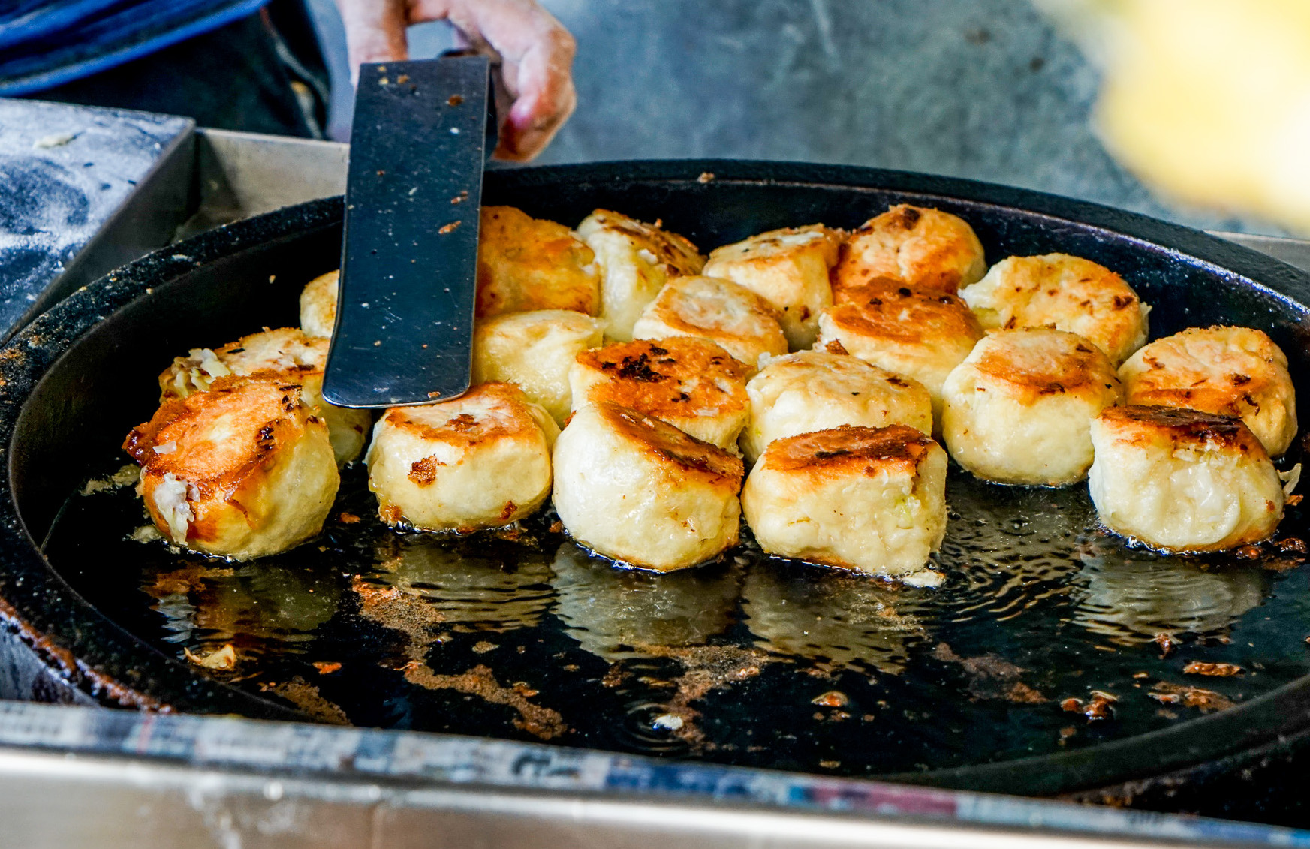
Which object, the golden browned bun located at (x=236, y=467) or the metal spatula located at (x=411, y=233), has more distance to the camera?
the metal spatula
How wide is the golden browned bun located at (x=236, y=467), so I know how far to open the claw?
66 mm
